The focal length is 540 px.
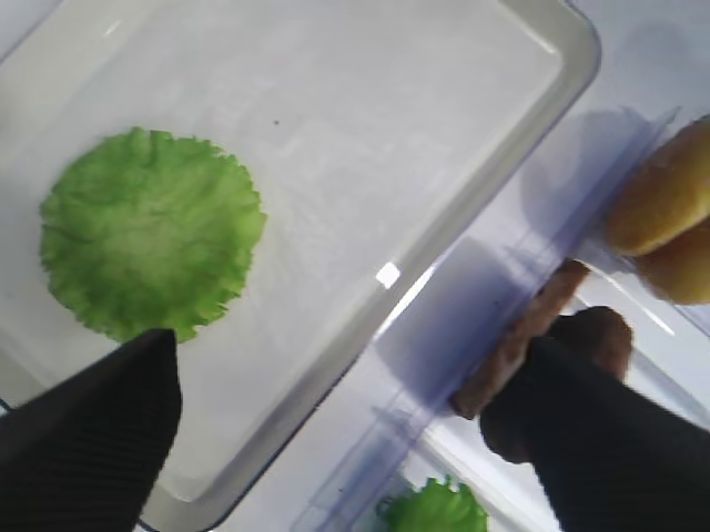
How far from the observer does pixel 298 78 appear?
12.80 inches

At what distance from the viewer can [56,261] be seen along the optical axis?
0.938 ft

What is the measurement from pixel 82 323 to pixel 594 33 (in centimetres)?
33.5

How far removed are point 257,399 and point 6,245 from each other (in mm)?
163

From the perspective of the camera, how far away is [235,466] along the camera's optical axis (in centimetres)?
30.1

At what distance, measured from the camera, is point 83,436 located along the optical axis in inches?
3.24

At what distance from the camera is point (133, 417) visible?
99mm

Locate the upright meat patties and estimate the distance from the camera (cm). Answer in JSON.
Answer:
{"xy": [518, 331], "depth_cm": 23.2}

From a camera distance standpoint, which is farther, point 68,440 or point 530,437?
point 530,437

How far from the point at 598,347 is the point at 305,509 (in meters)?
0.181

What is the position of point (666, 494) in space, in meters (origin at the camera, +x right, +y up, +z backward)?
(0.040, -0.032, -0.070)

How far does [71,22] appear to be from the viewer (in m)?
0.301

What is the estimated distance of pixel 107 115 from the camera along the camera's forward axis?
31.2 centimetres

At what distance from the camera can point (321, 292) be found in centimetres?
31.4

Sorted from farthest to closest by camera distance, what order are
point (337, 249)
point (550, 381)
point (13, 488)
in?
point (337, 249)
point (550, 381)
point (13, 488)

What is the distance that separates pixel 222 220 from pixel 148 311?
61mm

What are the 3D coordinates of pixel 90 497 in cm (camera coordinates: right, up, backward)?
(-4.2, -3.8, -8.5)

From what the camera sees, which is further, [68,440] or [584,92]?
[584,92]
